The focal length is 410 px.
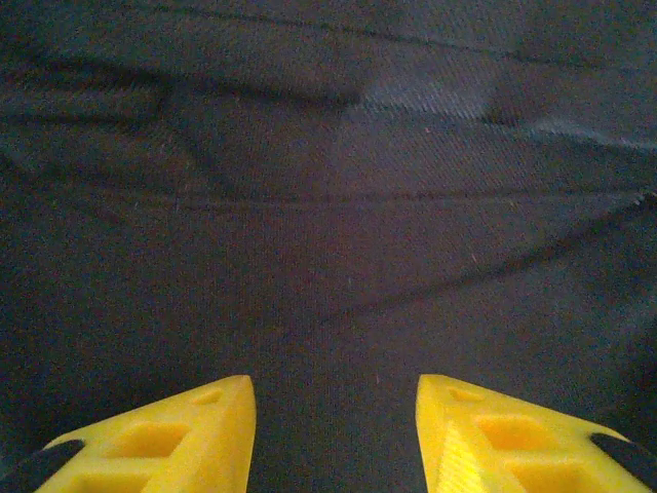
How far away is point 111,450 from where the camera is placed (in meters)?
0.062

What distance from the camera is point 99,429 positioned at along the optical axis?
2.67 inches

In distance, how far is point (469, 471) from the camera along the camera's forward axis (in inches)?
2.36

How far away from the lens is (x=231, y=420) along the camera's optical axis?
0.076 m

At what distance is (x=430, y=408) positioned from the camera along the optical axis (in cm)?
8.2

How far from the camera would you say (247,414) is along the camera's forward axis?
8.8cm

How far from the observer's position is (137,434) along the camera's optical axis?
0.228 ft

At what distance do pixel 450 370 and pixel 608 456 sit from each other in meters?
0.083

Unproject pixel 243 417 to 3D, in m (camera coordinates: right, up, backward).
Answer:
(-0.018, -0.036, -0.084)

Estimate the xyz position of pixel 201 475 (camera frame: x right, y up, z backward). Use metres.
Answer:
(-0.019, -0.034, -0.060)

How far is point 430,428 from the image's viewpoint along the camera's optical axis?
8.2 centimetres

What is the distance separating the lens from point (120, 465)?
5.9cm

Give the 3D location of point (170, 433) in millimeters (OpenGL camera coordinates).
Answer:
(-29, -34, -72)
